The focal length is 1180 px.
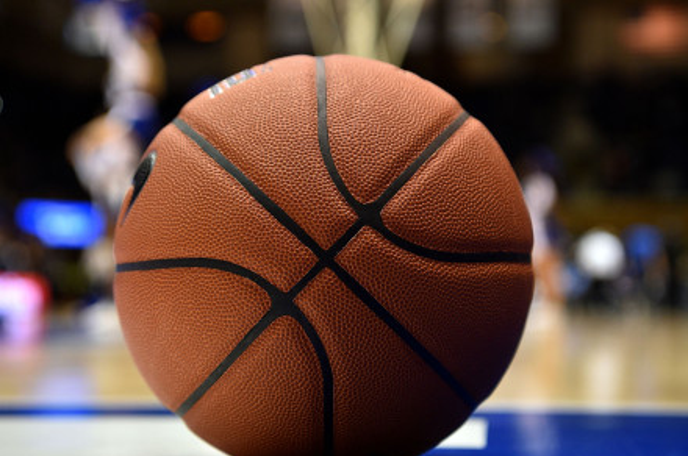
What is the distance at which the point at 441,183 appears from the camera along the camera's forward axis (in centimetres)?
219

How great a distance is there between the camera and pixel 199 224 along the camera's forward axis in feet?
7.07

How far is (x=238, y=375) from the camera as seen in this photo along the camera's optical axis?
2.16 m

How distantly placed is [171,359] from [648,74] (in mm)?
20209

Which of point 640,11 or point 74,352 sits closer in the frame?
point 74,352

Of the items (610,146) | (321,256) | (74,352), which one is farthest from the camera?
(610,146)

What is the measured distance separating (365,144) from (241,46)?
20646mm

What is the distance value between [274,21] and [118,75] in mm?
14654

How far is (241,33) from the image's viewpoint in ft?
73.7

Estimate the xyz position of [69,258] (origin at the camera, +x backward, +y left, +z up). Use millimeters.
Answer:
(-21953, 5137, -571)

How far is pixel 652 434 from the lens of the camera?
3.05m

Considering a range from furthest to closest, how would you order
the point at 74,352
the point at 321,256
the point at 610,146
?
the point at 610,146 > the point at 74,352 > the point at 321,256

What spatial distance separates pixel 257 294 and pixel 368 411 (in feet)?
0.96

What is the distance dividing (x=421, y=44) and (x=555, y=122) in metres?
2.98

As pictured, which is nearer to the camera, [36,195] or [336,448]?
[336,448]

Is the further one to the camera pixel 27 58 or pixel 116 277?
pixel 27 58

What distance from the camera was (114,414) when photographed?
3475mm

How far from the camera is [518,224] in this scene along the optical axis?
7.68ft

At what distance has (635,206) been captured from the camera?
61.3ft

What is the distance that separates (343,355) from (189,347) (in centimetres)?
30

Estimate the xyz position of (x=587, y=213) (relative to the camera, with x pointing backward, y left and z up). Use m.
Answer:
(-18.81, -3.87, 0.24)

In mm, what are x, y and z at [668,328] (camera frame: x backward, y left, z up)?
(-10094, -2763, -859)

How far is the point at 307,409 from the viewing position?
213 cm
